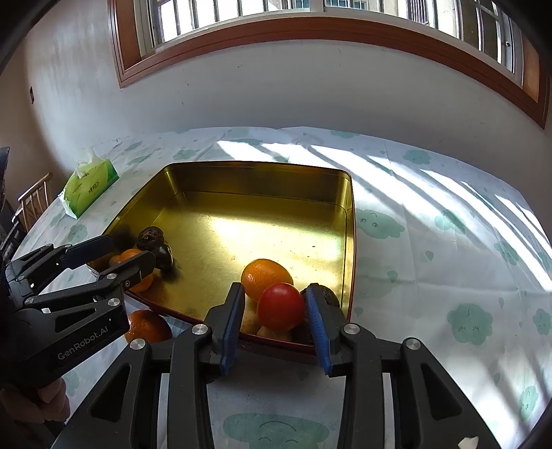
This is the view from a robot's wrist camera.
Measured from the camera, the farther of the tomato near (281, 305) and the point at (407, 126) is the point at (407, 126).
Looking through the camera, the point at (131, 191) is about 31.4 cm away.
From where the picture was taken, the point at (437, 311) is about 14.0 cm away.
Between the point at (328, 337) and the point at (142, 179), the lens is nearest to the point at (328, 337).
In camera coordinates, the point at (148, 142) has a depth of 49.0 cm.
Relative to the camera, the point at (141, 153) sits at a depth of 44.0 cm.
